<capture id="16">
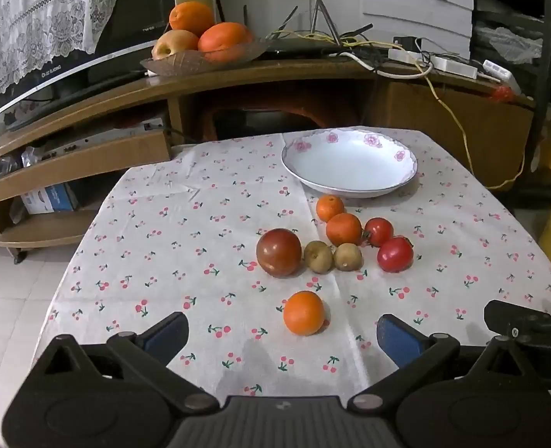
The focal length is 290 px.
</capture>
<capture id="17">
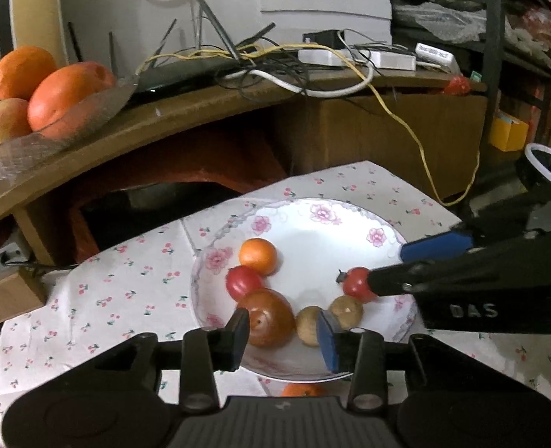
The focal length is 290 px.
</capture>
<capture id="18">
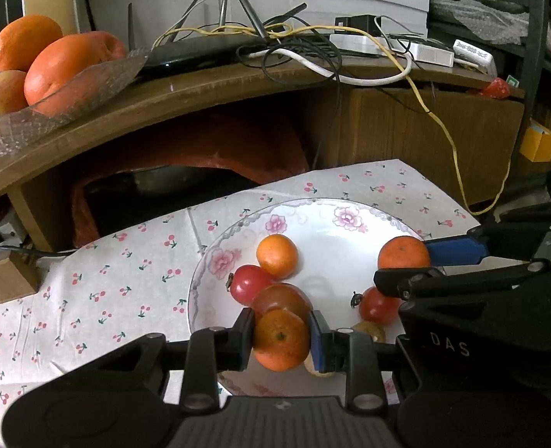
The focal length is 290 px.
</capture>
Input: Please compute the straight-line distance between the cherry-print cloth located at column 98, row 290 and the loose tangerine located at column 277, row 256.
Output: 0.177m
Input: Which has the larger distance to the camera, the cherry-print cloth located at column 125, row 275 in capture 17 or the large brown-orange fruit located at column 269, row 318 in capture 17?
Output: The cherry-print cloth
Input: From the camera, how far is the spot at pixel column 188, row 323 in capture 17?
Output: 0.227m
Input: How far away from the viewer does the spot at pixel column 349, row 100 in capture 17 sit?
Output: 0.363m
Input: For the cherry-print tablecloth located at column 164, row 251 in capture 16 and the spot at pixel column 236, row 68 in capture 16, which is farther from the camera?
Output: The spot at pixel column 236, row 68 in capture 16
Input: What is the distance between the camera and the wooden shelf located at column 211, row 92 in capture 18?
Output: 0.242m
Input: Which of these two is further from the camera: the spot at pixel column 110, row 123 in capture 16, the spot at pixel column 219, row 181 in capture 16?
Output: The spot at pixel column 110, row 123 in capture 16
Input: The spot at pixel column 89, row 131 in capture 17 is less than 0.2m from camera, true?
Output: No
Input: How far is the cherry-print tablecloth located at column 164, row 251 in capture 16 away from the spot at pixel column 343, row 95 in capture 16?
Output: 0.588m
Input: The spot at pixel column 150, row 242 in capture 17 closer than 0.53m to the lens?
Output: Yes
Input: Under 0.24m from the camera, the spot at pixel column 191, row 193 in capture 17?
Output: No
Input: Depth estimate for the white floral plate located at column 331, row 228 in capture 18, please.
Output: 0.247m
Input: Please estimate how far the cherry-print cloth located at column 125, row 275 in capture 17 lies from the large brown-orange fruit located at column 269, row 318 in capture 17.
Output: 0.186m
